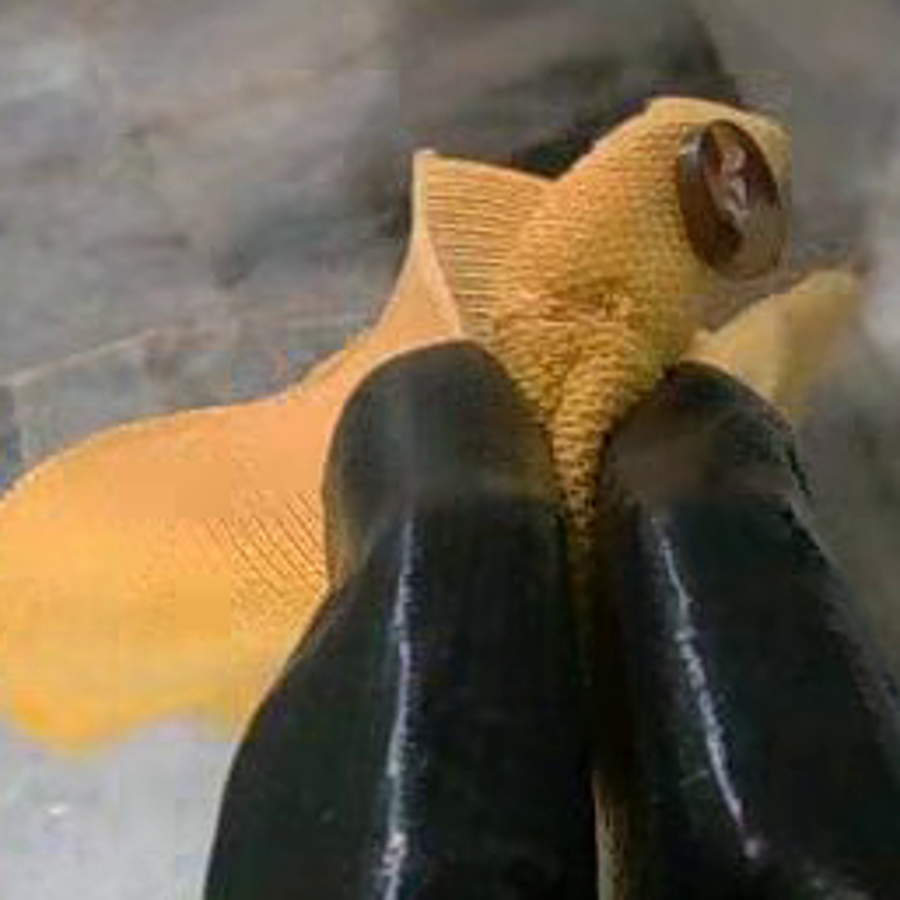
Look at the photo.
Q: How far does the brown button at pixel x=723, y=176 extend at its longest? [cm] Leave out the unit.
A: 1.1
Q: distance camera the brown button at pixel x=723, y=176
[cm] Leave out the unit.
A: 9.4
